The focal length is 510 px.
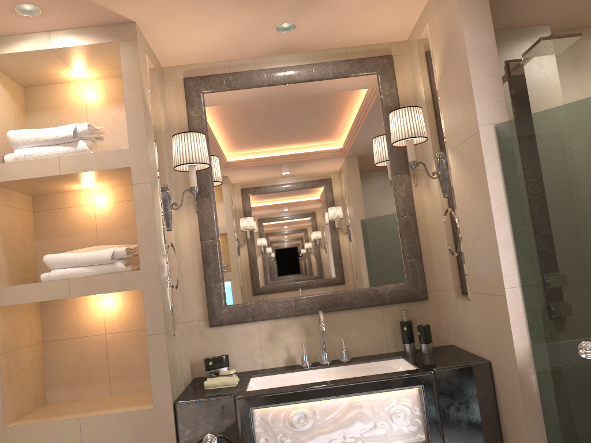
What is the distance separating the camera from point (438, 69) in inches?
92.8

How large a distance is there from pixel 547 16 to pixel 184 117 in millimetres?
1995

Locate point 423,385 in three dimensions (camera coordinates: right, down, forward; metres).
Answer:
(0.52, 0.67, 2.08)

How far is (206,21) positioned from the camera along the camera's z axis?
2321 mm

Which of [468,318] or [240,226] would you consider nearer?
[468,318]

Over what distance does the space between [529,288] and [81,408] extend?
336cm

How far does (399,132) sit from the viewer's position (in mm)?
2409

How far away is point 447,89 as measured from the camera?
228cm

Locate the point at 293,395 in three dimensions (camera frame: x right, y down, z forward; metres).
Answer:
(-0.01, 0.70, 2.06)

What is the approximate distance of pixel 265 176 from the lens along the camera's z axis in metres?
2.68

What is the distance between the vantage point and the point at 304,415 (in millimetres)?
2081

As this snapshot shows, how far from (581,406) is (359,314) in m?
2.54

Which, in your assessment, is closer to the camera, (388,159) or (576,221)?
(388,159)

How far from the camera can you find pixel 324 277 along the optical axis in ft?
8.64

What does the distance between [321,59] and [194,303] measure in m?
1.47

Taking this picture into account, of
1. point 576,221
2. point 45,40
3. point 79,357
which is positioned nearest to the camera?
point 45,40

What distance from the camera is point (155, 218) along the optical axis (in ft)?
7.17

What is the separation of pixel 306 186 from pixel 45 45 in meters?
1.37

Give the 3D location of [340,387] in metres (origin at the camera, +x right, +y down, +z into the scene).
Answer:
(0.18, 0.67, 2.07)

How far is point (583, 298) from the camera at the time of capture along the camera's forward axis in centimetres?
428

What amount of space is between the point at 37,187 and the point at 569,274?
409cm

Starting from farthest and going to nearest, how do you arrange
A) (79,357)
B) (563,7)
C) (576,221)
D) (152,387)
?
(576,221), (563,7), (79,357), (152,387)

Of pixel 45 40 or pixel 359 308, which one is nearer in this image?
pixel 45 40
